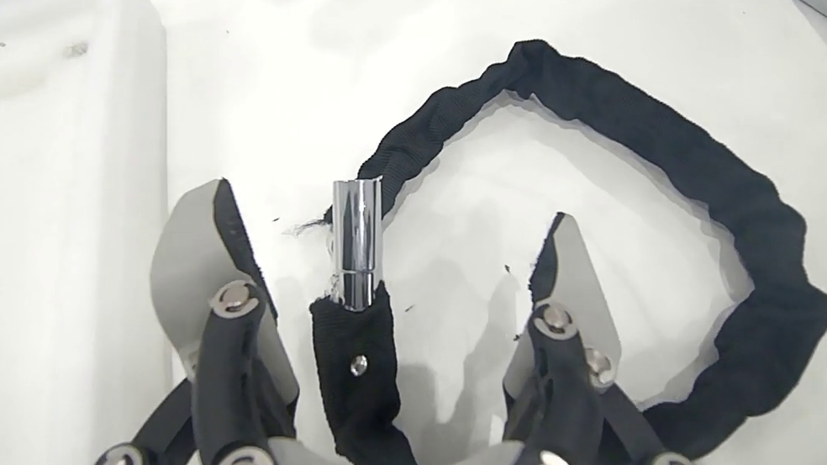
1. The silver cylinder: how wide, in centimeters? Number only.
1.8
2. I'd like the real length of the silver cylinder, please. Give it in centimeters. Number only.
4.7
3. The silver cylinder — depth, in centimeters? Number only.
14.7
